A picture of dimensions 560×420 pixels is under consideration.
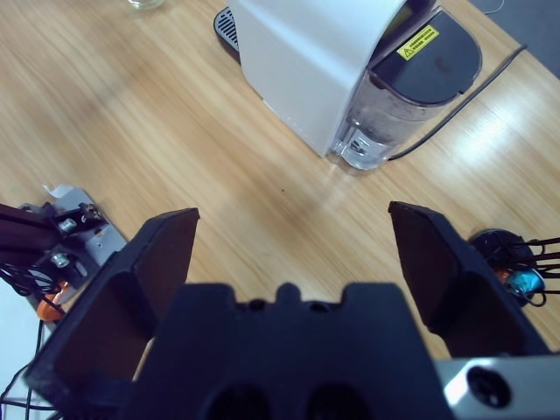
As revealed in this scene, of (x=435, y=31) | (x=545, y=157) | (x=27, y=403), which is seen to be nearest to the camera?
(x=435, y=31)

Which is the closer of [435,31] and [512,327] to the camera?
[512,327]

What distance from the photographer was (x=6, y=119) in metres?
0.358

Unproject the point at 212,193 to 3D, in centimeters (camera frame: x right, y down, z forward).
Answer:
(-10.2, -3.9, 35.4)

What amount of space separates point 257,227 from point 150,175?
0.164 metres

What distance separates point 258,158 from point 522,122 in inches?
16.75

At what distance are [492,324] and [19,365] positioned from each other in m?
0.467

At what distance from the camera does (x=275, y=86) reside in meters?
0.332

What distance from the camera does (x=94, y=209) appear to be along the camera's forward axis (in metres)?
0.321

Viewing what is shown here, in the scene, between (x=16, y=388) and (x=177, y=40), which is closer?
(x=16, y=388)

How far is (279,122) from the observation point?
0.382 m

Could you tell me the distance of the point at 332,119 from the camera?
0.287 meters

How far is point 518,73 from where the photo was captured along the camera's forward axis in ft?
1.396

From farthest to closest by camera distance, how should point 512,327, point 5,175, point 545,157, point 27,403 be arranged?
point 545,157 → point 5,175 → point 27,403 → point 512,327

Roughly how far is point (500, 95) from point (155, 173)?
54.7 centimetres

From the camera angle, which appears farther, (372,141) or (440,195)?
(440,195)

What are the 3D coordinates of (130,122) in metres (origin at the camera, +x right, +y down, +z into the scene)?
(-0.222, -0.143, 0.368)

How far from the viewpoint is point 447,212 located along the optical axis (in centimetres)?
37.0

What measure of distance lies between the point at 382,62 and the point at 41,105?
0.463 meters

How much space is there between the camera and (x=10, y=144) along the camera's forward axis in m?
0.351

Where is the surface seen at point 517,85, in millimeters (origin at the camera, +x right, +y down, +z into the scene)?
(383, -229, 420)

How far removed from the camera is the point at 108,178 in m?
0.350

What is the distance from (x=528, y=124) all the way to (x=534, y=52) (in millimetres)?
1618
